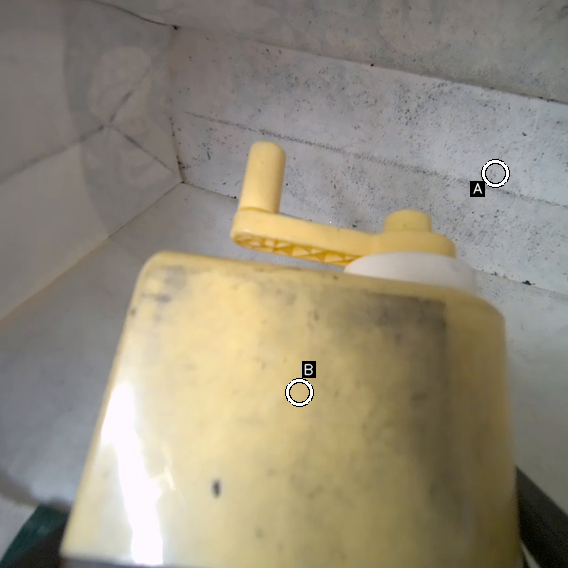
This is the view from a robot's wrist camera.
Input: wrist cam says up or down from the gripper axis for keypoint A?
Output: Go up.
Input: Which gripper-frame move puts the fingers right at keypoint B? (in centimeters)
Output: That's 0.2 centimetres left, 4.6 centimetres up and 2.1 centimetres back.
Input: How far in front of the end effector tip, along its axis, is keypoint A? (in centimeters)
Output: 15.6 centimetres in the pointing direction.
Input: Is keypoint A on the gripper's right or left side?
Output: It's right for keypoint A.
